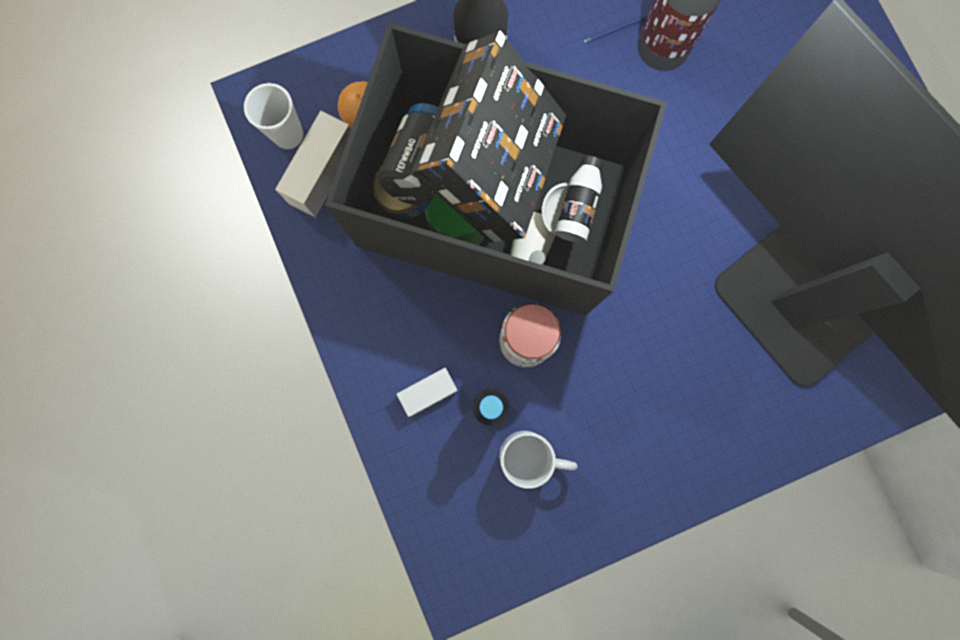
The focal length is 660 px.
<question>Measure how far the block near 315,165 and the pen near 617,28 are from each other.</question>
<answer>That's roughly 21.5 in.</answer>
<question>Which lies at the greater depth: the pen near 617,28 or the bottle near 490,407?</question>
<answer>The pen is deeper.</answer>
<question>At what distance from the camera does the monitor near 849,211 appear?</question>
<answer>Depth: 30.7 in.</answer>
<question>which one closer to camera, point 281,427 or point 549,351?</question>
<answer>Point 549,351 is the nearer one.</answer>
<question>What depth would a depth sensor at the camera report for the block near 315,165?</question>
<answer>Around 39.3 in.</answer>
